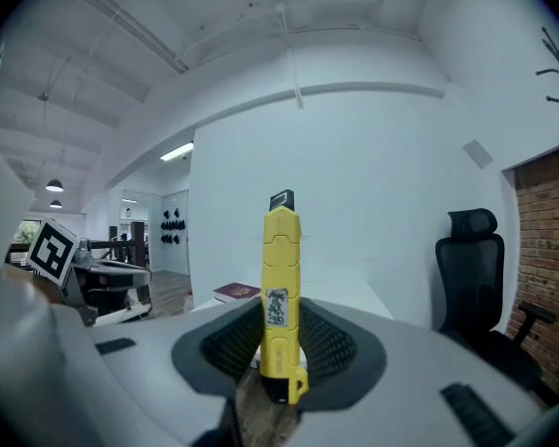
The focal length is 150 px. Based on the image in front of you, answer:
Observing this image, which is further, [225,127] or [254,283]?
[225,127]

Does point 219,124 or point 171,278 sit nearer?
point 219,124

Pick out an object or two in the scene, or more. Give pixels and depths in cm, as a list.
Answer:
- yellow utility knife [281, 299]: 10.1 cm

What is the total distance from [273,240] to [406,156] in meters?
1.16

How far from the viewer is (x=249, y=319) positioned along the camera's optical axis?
87 mm

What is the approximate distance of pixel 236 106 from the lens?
110.2cm

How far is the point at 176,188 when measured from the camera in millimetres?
3970

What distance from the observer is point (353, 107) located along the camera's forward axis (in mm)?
879

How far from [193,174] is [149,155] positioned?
47.52 inches

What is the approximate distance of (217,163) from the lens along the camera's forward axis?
1.18 meters

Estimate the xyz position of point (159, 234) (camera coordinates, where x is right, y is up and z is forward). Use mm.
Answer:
(-3954, -355, 4218)

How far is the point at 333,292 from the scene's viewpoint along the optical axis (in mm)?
736

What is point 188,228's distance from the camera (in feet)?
4.05

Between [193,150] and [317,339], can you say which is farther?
[193,150]

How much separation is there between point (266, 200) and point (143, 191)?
4.91 m

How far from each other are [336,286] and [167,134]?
223.4 centimetres

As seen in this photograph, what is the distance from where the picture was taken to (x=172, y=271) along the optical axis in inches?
157.97

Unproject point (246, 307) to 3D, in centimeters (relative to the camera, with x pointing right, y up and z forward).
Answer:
(-2.2, -5.6, 9.2)
